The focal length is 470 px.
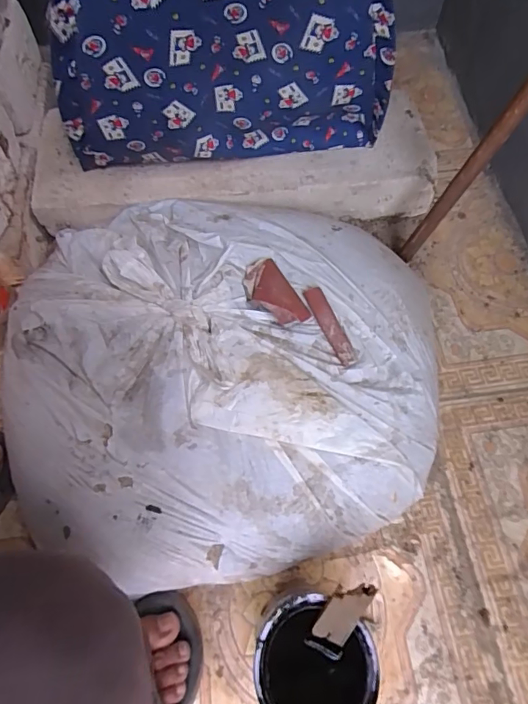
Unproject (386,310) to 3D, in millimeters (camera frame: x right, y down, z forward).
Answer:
(149, -53, 561)

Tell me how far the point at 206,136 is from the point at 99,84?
0.151m

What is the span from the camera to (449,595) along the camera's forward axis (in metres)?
0.556

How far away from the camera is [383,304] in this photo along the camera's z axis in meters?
0.564

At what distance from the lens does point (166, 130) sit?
56.8 cm

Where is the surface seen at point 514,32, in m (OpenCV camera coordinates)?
(0.440, -0.562, 0.741)

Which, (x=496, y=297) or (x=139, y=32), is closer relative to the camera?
(x=139, y=32)

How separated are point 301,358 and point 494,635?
0.364 meters

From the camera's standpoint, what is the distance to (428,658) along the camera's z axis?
536 millimetres

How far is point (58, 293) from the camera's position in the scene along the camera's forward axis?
1.969 ft

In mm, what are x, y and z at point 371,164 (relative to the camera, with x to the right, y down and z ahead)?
(162, -285, 668)

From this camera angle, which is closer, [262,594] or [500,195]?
[262,594]

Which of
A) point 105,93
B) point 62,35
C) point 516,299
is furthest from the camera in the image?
point 516,299

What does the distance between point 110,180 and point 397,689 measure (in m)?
0.708

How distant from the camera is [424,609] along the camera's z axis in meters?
0.551

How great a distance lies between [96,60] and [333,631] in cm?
60.0

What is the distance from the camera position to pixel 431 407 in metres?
0.524

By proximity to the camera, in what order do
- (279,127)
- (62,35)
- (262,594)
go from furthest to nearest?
(279,127) > (262,594) > (62,35)

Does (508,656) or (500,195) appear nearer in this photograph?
(508,656)

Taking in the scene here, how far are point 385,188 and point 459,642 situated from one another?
567mm

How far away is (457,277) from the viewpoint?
710 millimetres

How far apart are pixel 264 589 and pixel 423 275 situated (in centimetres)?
48.7

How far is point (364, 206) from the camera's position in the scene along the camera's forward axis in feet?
2.323
